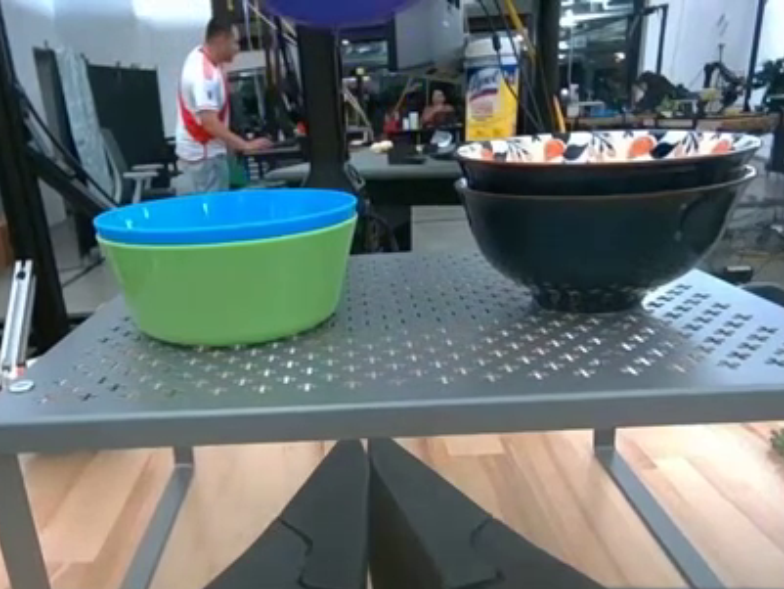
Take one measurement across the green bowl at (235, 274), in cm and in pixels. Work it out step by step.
Physical span ~ 9.5 cm
Edges: (124, 296), (345, 277)
Apparent span = sqrt((345 - 124)**2 + (296 - 277)**2) = 222 px
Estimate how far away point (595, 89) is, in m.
4.492
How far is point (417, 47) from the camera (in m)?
1.143
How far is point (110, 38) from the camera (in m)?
4.208
